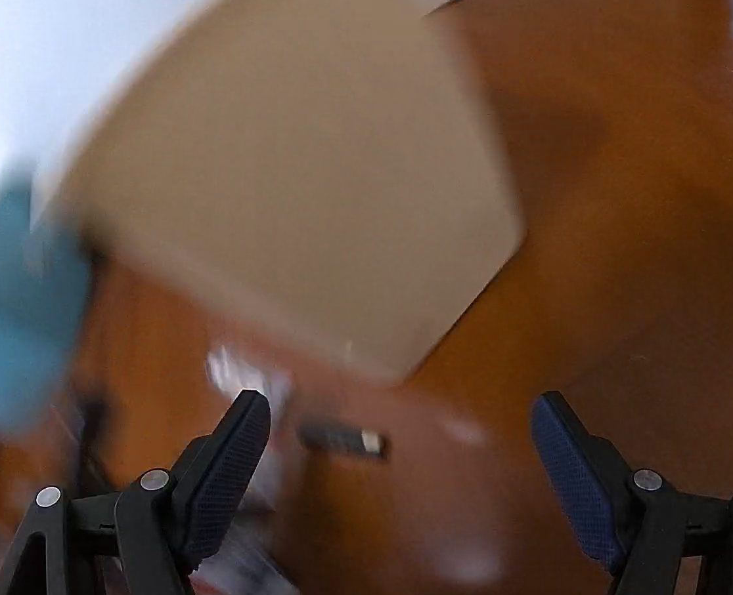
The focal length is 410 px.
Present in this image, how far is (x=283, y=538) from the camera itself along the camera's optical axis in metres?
0.26

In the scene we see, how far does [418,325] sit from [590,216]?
5.61 inches

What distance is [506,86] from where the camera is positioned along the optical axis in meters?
0.35

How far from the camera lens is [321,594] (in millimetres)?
219

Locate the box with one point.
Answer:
[10, 314]

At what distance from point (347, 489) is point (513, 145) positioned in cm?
29.8

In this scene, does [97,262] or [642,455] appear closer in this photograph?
[642,455]

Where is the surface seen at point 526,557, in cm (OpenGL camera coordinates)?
(8.3, -14.2, -17.4)

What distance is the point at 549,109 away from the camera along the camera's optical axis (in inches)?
12.25

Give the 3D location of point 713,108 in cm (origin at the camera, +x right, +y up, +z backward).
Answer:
(28.7, 15.8, -21.7)

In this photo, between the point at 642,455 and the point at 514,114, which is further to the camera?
the point at 514,114

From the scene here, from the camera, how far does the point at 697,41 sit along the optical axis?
250mm

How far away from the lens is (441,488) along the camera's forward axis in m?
0.22

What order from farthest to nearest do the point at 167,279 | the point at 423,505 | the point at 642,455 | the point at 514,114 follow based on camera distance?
the point at 167,279, the point at 514,114, the point at 423,505, the point at 642,455

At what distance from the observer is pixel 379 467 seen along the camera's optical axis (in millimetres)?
246

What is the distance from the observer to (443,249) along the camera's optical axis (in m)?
0.22

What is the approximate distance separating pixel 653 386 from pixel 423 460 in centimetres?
14.3

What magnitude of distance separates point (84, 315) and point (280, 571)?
738mm
